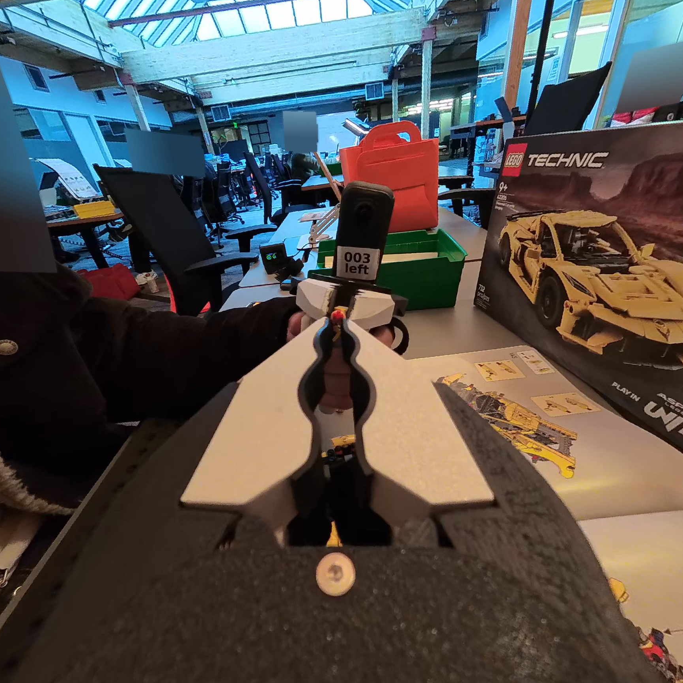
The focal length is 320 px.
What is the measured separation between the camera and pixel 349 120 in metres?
3.210

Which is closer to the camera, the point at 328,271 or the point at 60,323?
the point at 60,323

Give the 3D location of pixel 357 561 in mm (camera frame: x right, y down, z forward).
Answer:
(3, 36, 50)

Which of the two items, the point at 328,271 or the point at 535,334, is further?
the point at 328,271

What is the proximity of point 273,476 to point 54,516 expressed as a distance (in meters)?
0.429

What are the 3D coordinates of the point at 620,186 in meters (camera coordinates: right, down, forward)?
(0.282, -0.155, 0.327)

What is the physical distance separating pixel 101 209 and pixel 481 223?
3.269m

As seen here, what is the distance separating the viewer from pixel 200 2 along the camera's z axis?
3834 mm

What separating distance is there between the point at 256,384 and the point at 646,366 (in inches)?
15.79

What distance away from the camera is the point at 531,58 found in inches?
184.57

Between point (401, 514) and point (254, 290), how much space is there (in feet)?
2.653

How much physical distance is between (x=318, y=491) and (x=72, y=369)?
365 millimetres

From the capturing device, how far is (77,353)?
33.6 cm

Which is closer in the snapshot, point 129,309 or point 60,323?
point 60,323

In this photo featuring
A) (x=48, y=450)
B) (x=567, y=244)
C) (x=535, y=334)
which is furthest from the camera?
(x=535, y=334)

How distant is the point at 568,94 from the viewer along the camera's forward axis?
110.0cm

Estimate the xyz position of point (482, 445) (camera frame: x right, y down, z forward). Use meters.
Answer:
(0.034, 0.025, 0.075)

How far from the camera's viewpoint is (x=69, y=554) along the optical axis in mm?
249

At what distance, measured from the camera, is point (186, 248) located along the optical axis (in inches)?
49.44

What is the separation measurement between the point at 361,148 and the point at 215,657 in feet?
3.800

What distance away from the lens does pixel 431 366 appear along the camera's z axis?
1.488ft

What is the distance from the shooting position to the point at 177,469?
69 millimetres

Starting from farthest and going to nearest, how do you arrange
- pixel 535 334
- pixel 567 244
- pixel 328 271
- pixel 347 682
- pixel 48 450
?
pixel 328 271 > pixel 535 334 > pixel 567 244 > pixel 48 450 > pixel 347 682
